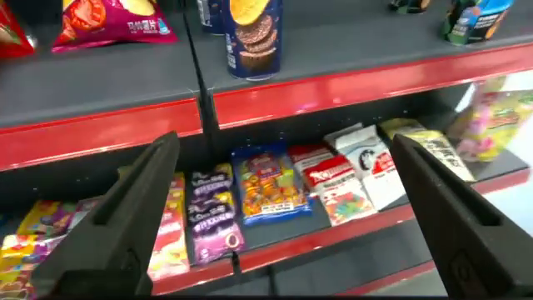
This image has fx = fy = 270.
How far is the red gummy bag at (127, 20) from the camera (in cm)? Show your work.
Real size ~ 13.5 cm
Opposite edges: (62, 26), (164, 17)
Size in pixels = sqrt((164 - 62)**2 + (26 - 17)**2) = 102 px
Distance = focal length * real size / size in pixels = 270 * 13.5 / 102 = 35.7 cm
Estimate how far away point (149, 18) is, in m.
0.376
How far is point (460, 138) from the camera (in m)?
0.786
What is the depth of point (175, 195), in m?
0.663
